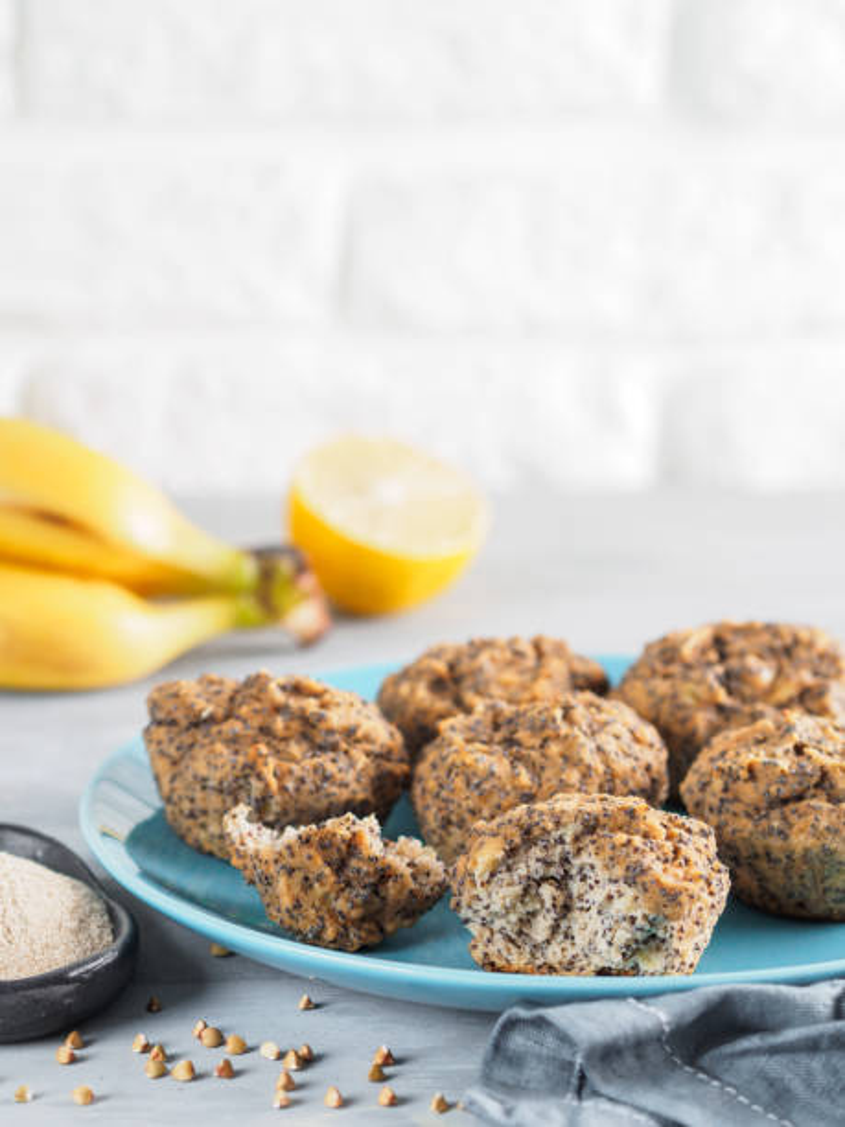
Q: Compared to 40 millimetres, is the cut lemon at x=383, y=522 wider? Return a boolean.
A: true
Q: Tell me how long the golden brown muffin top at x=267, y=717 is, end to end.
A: 62 millimetres
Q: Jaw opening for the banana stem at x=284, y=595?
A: 29 millimetres
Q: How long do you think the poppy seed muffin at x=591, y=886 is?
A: 60 millimetres
